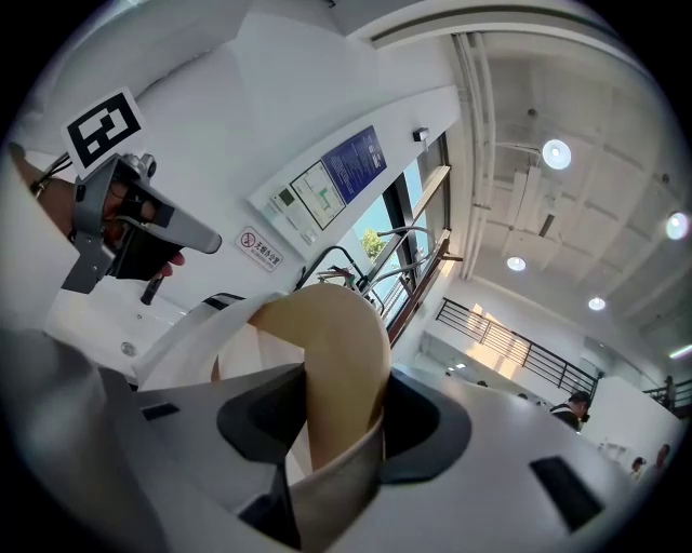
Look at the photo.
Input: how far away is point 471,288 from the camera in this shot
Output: 456 cm from the camera.
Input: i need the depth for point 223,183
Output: It's roughly 48 cm from the lens.
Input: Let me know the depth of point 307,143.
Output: 61 cm from the camera.
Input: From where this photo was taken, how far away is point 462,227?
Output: Estimated at 347 cm.
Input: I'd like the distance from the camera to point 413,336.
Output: Its depth is about 399 cm.
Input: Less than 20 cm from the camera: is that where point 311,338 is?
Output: Yes
